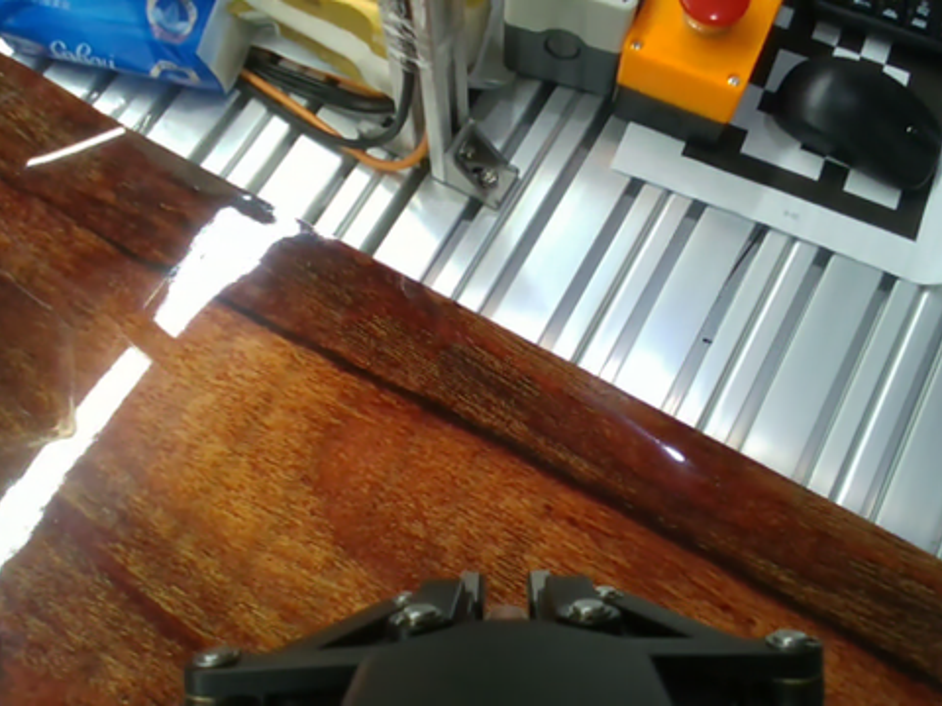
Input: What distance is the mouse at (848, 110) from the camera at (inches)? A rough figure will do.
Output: 21 inches
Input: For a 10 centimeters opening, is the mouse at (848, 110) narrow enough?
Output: yes
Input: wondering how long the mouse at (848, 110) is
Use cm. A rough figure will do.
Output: 10 centimeters
